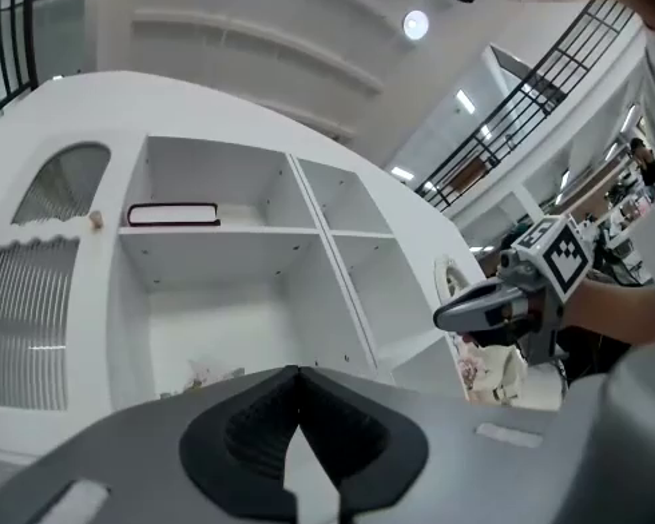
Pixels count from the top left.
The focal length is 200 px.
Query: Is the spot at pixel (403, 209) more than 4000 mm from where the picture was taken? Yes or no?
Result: no
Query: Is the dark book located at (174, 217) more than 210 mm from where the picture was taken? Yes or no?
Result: yes
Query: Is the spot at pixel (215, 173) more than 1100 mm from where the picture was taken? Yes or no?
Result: no
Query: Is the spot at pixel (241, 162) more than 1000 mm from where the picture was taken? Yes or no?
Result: no
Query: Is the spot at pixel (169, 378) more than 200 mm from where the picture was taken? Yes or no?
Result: yes
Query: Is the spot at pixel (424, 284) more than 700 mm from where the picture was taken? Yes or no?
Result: yes
